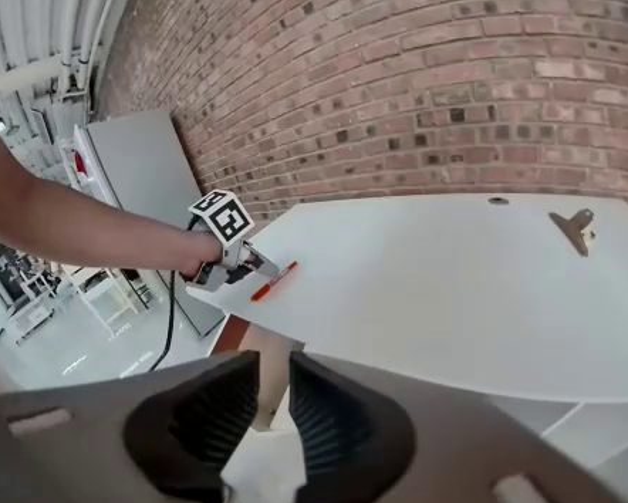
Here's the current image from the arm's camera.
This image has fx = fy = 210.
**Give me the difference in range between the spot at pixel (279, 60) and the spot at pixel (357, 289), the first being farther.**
25.6cm

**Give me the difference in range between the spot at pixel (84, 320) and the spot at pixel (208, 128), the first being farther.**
76.9cm

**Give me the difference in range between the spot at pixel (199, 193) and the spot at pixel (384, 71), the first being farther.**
70.1cm

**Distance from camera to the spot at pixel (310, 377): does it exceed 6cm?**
Yes

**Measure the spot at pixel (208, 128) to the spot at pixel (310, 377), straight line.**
131.8cm

